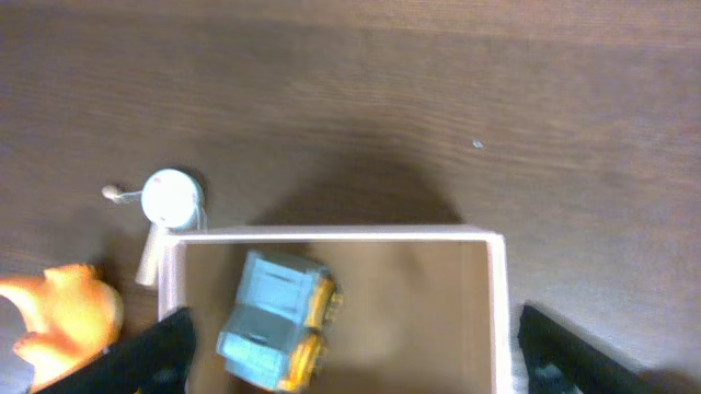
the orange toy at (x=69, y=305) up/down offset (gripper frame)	124mm down
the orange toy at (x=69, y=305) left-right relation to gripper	left
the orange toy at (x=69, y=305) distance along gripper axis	144mm
